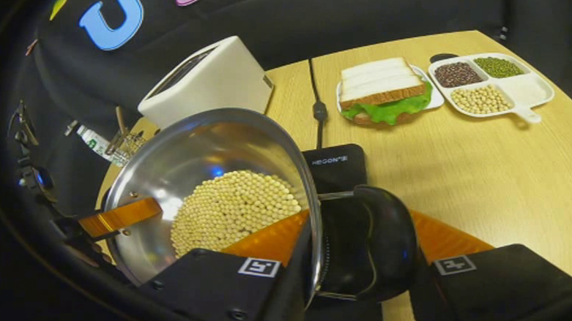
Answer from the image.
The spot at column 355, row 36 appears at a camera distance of 51.2 centimetres.
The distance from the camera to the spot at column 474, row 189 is 14.0 centimetres.
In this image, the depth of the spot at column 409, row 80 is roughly 21.1 centimetres.
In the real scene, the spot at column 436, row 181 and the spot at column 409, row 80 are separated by 13.9 centimetres, point to point.
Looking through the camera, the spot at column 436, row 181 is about 16.6 centimetres away.
